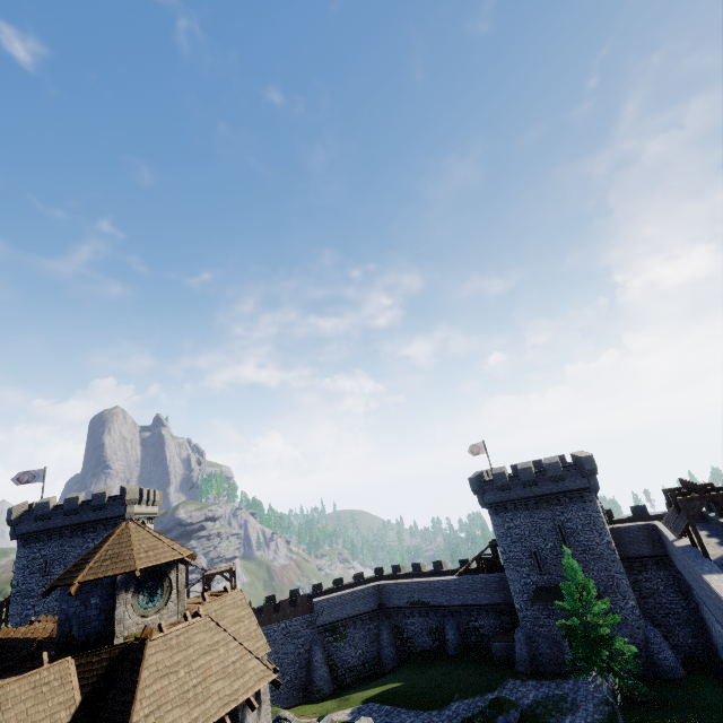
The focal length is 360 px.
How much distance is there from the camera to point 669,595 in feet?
103

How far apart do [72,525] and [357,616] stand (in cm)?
3314

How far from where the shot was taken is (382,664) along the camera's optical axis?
136ft

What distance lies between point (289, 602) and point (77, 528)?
84.4 feet

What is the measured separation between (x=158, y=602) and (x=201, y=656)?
384cm

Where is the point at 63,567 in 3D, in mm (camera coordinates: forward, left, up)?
(36719, 30236, -20941)

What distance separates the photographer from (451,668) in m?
35.6

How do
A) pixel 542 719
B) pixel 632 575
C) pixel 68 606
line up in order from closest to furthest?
pixel 68 606
pixel 542 719
pixel 632 575

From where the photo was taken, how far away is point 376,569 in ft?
163

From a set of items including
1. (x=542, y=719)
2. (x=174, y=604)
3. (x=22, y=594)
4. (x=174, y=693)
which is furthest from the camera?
(x=22, y=594)

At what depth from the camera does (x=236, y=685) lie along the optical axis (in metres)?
15.9

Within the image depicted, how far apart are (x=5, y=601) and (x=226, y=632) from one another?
39.0m

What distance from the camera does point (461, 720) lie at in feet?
89.4

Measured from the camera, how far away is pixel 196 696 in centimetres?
1470

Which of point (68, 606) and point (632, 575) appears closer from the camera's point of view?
point (68, 606)

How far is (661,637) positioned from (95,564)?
40796 mm

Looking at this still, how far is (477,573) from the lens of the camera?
43.2 m

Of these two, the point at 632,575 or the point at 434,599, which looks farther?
the point at 434,599

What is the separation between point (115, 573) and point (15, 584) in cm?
3168

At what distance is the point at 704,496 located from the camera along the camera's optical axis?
71.4 feet

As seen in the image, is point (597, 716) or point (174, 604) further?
point (597, 716)

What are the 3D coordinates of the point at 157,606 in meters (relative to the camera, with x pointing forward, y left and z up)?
(17.97, 10.14, -12.16)

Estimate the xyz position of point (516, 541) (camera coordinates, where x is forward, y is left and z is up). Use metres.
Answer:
(35.59, -15.29, -17.74)
